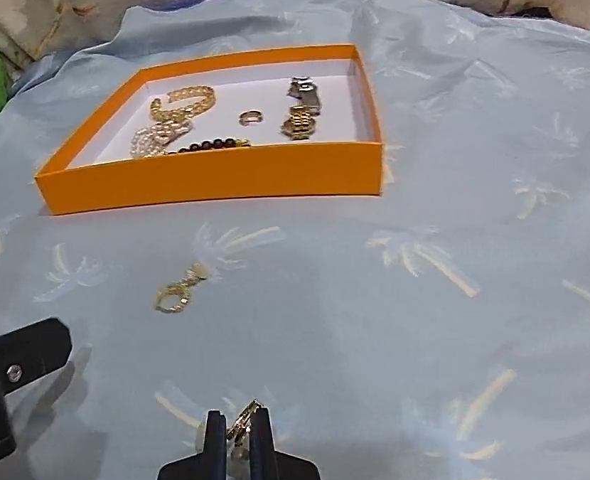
Question: Point column 565, row 192 and point column 197, row 294: which one is nearer to the camera? Answer in a sentence.
Answer: Of the two, point column 565, row 192 and point column 197, row 294, the one nearest the camera is point column 197, row 294.

Question: If you measured from the camera, would point column 404, row 147 or point column 506, row 223 be closer? Answer in a sentence.
Answer: Comparing point column 404, row 147 and point column 506, row 223, the smaller distance from the camera belongs to point column 506, row 223.

Question: What's the range from the camera to point column 164, row 280? Answer in a sentence.
Answer: Along the camera's viewing axis, point column 164, row 280 is 19.7 centimetres out.

Question: Hey, which is nearer the camera, point column 352, row 412 or point column 565, row 232? Answer in a sentence.
Answer: Comparing point column 352, row 412 and point column 565, row 232, the smaller distance from the camera belongs to point column 352, row 412.

Question: Straight-line distance, point column 352, row 412 to point column 404, row 147? Answer in a sentence.
Answer: Measured point to point, point column 352, row 412 and point column 404, row 147 are 19.0 centimetres apart.

Question: Determine the distance from point column 565, row 192 to point column 197, row 294. Answer in a sentence.
Answer: A string stretched from point column 565, row 192 to point column 197, row 294 would measure 21.7 centimetres.

